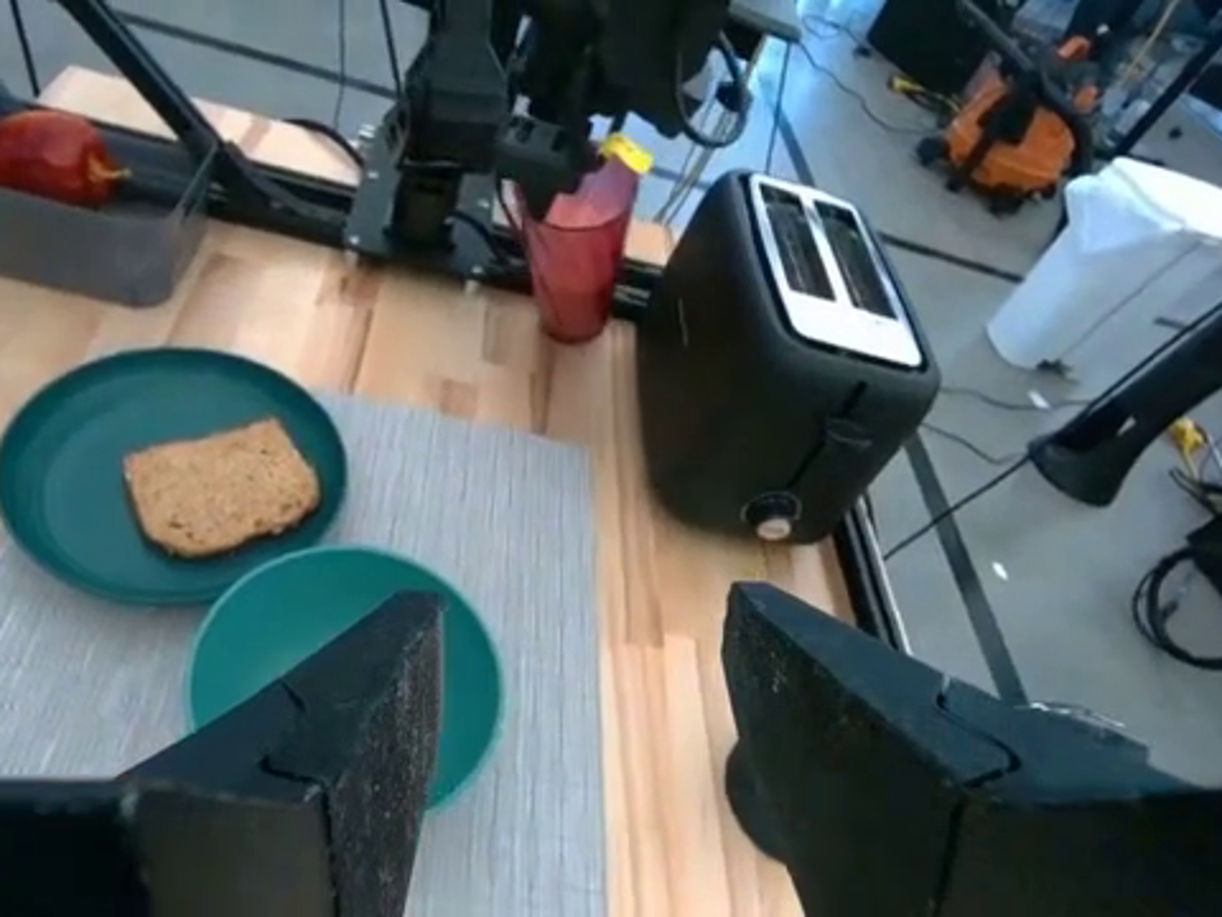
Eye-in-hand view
camera-to-red apple located at (44, 154) distance ... 591 millimeters
width (the toast slice located at (225, 487)) ... 107 millimeters
range the red apple located at (44, 154) to the toast slice located at (225, 487) ... 299 millimeters
depth to the toast slice located at (225, 487) ... 508 millimeters
